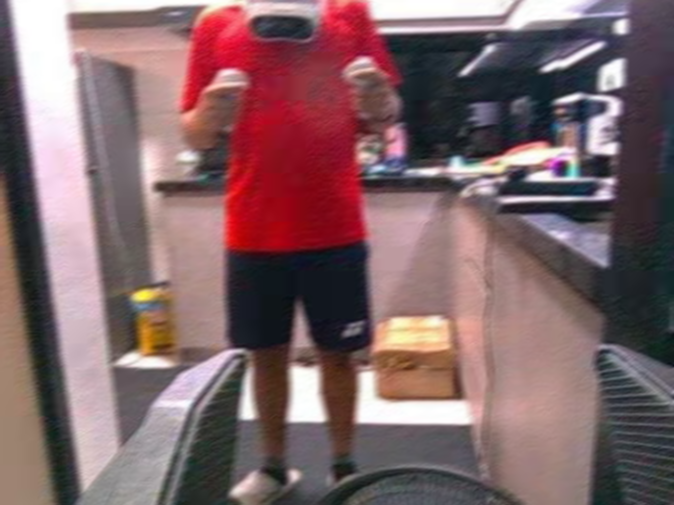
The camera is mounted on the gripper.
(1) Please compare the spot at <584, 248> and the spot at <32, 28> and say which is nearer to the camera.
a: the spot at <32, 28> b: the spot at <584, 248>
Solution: b: the spot at <584, 248>
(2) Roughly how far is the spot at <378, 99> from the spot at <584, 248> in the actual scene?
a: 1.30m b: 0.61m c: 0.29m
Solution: b: 0.61m
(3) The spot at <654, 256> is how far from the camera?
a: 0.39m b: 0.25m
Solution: a: 0.39m
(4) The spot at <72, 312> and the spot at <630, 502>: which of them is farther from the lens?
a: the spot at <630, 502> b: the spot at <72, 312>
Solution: b: the spot at <72, 312>
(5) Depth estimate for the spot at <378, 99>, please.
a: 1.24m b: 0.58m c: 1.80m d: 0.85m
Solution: a: 1.24m
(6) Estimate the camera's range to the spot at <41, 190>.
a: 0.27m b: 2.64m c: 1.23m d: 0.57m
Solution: c: 1.23m
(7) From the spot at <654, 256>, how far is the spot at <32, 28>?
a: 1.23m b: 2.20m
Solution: a: 1.23m
